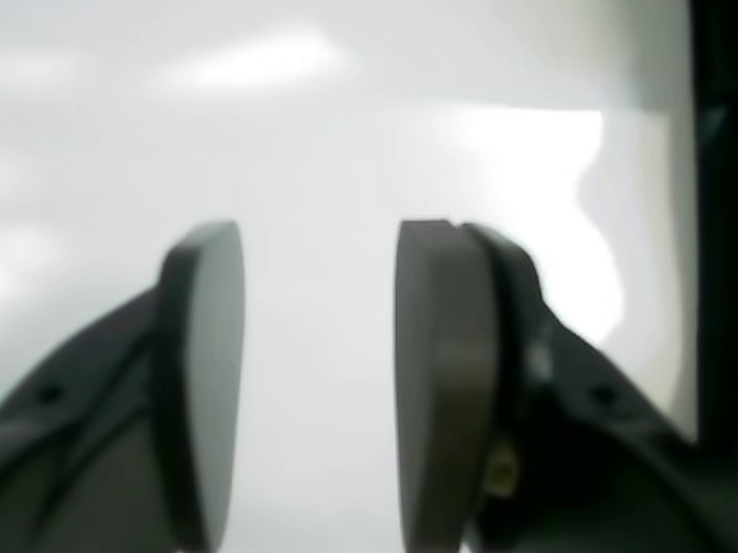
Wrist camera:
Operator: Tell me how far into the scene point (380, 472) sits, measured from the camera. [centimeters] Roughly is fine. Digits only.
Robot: 23
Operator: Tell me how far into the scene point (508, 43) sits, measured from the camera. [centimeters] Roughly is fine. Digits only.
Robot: 21
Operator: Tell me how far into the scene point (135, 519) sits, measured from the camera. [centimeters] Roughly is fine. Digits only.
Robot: 9
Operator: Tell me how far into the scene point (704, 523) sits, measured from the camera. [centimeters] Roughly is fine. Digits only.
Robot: 7
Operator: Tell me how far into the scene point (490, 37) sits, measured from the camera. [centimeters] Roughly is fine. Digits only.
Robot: 21
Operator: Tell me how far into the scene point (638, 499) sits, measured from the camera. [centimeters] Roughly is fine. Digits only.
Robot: 7
